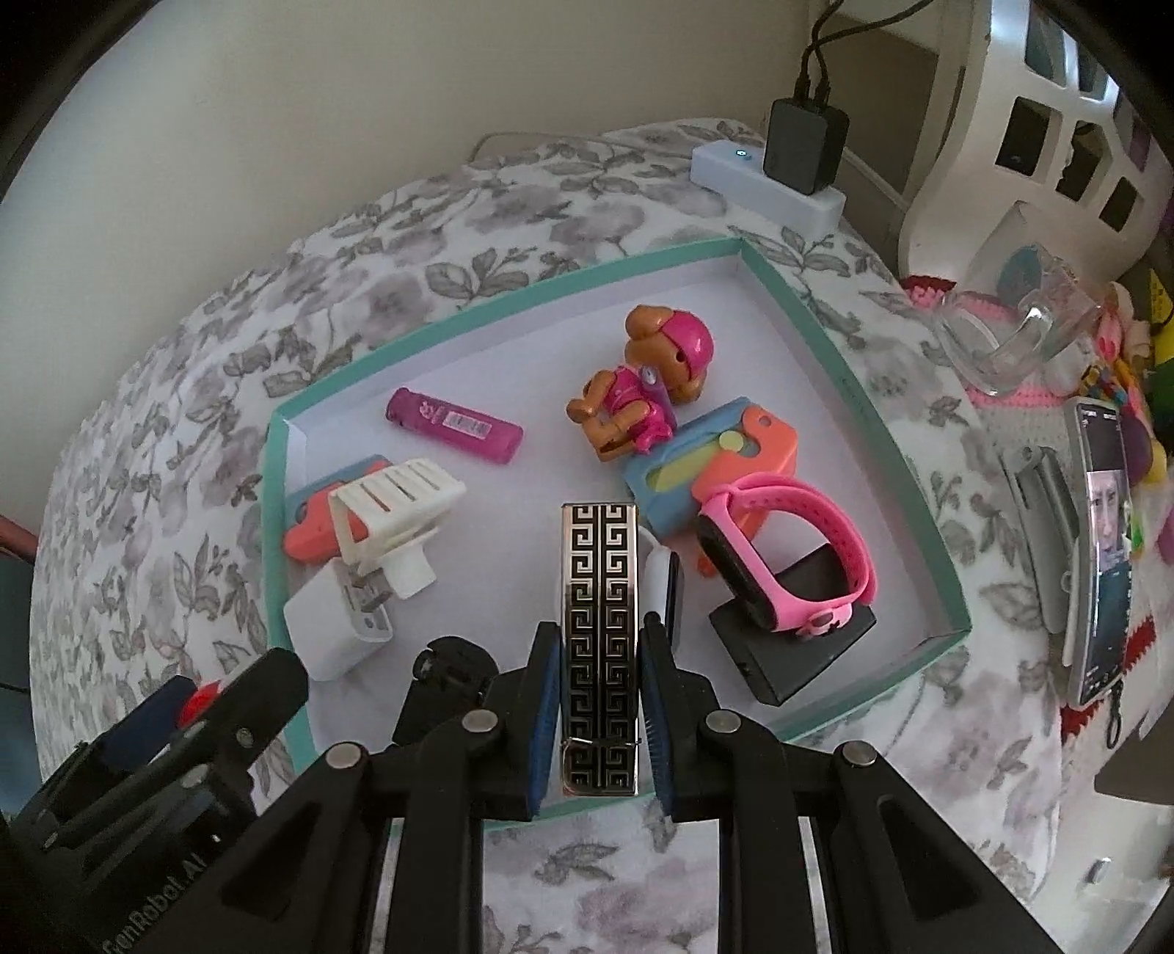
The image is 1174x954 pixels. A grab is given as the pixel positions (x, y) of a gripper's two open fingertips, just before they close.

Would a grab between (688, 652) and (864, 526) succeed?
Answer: Yes

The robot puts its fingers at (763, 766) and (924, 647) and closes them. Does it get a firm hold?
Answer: No

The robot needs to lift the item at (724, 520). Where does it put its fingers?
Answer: [[702, 492], [853, 663]]

